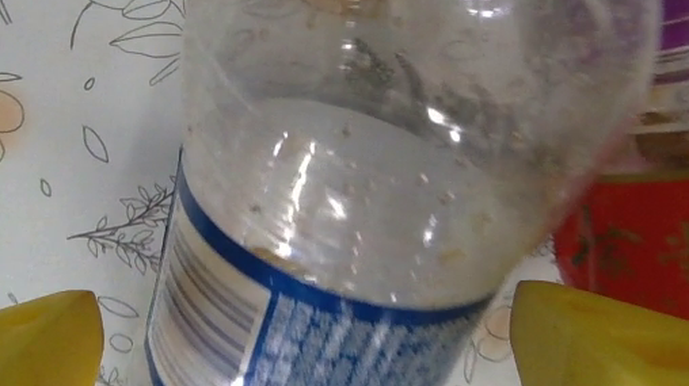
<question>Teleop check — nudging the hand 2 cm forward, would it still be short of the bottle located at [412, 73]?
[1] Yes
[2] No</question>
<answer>1</answer>
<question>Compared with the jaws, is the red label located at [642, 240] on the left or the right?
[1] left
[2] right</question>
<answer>2</answer>
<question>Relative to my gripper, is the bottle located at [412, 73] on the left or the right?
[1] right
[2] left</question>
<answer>1</answer>
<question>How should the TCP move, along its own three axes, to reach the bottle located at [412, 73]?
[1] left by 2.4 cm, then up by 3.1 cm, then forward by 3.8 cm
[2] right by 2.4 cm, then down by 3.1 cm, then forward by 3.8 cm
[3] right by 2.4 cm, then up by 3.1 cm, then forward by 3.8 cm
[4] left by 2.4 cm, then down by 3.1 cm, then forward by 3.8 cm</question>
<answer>3</answer>
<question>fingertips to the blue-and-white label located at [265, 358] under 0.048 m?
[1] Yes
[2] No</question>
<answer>1</answer>
